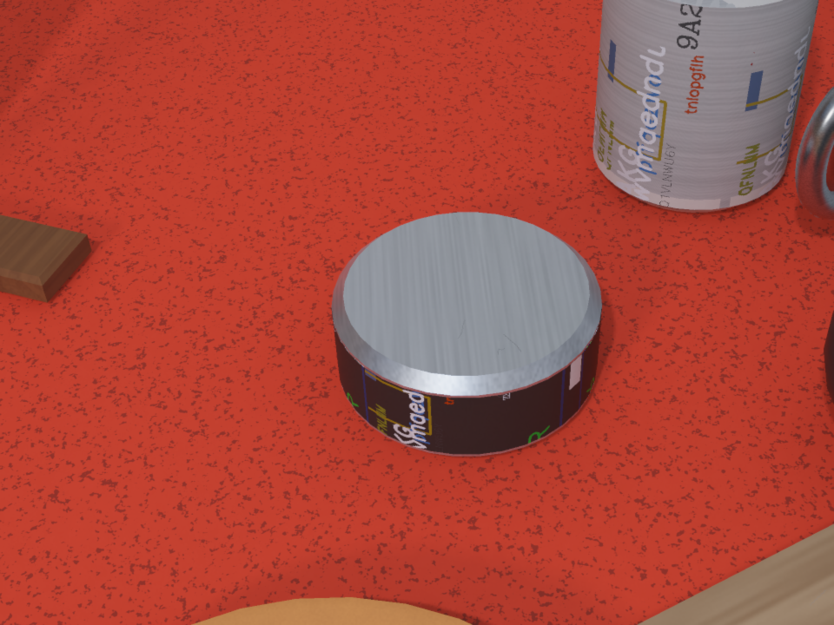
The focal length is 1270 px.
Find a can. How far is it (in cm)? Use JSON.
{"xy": [466, 333], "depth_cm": 38.1}
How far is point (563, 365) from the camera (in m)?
0.375
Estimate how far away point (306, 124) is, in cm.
52.8
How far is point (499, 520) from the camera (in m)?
0.373
